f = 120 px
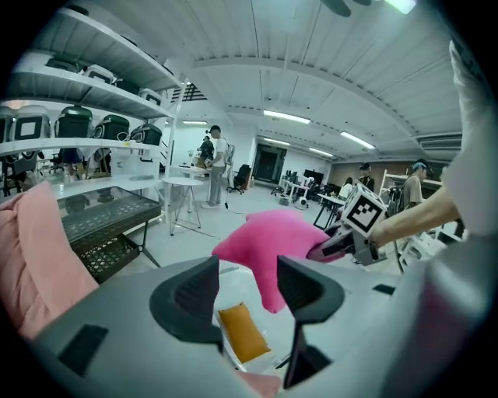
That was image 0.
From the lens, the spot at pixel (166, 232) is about 1.32 metres away.
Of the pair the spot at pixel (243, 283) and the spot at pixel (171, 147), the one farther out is the spot at pixel (171, 147).
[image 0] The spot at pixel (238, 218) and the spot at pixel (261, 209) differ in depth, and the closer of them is the spot at pixel (238, 218).
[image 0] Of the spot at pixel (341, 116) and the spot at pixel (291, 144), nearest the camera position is the spot at pixel (341, 116).
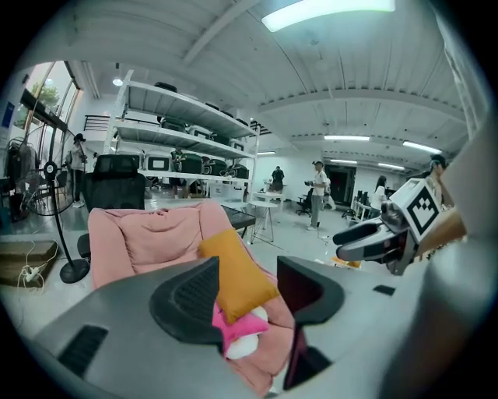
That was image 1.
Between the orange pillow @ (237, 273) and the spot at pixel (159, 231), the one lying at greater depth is the spot at pixel (159, 231).
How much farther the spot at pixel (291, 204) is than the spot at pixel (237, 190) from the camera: 3.29 metres.
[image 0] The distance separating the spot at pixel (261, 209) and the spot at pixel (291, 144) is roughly 3.71 metres.
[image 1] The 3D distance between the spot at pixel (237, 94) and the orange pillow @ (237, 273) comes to 2.97 metres.
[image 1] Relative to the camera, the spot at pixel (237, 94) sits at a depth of 2.00 metres.
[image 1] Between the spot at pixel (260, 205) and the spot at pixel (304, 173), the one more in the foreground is the spot at pixel (260, 205).
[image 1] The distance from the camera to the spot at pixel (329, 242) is 2.08 metres.
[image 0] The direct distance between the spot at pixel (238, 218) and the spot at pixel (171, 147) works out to 1.62 metres.
